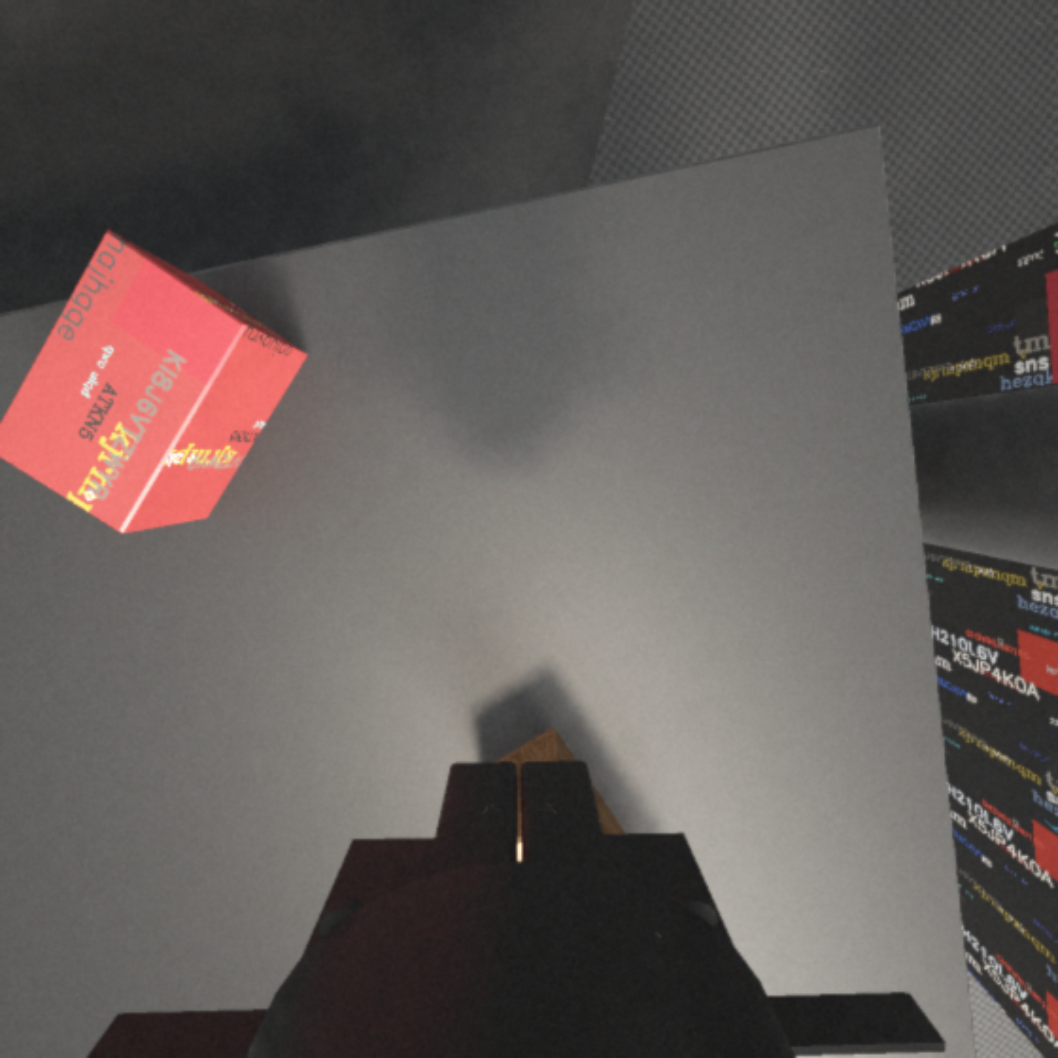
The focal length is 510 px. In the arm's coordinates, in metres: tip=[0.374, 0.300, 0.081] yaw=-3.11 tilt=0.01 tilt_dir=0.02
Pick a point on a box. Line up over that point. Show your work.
Box: at (146, 393)
Where the gripper would land: (519, 618)
Error right in the picture ≈ -0.112 m
Error up in the picture ≈ 0.086 m
Picture right, in the arm's axes = (cos(yaw), sin(yaw)) = (cos(-3.11), sin(-3.11)) = (-1.000, -0.032)
Picture up, in the arm's axes = (-sin(yaw), cos(yaw)) = (0.032, -1.000)
Move = error right × picture right + error up × picture up = -0.112 × (-1.000, -0.032) + 0.086 × (0.032, -1.000) = (0.115, -0.082) m
Goal = tip + move = (0.374, 0.300) + (0.115, -0.082) = (0.489, 0.218) m
Length of the move = √(0.115² + (-0.082)²) = 0.141 m
Lined up to begin with (within 0.02 m)? 0.141 ≥ 0.02, so no
